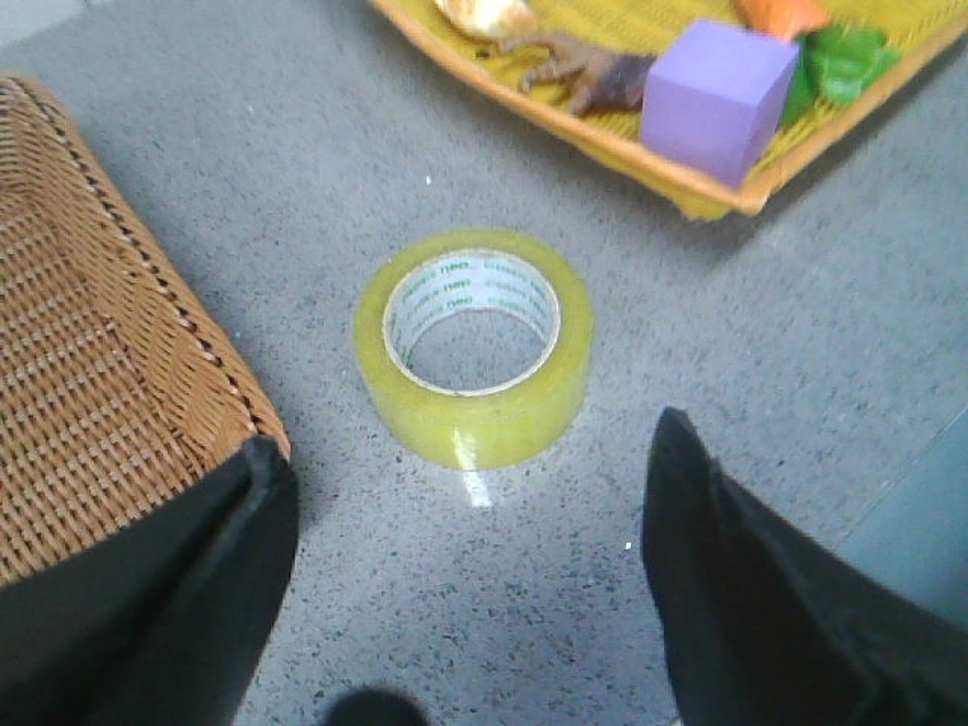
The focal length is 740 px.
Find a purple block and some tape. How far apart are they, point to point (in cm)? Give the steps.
Purple block: at (717, 86), depth ≈ 37.2 cm
Tape: at (459, 271), depth ≈ 37.4 cm
Gap across the image ≈ 15.8 cm
Depth gap = 37.4 − 37.2 = 0.2 cm
Distance = √(gap across the image² + depth gap²) = √(15.8² + 0.2²) = 15.8 cm
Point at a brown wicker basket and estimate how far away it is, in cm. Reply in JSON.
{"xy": [129, 394], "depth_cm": 36.9}
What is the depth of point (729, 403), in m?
0.361
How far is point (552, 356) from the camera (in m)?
0.327
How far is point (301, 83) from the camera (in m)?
0.518
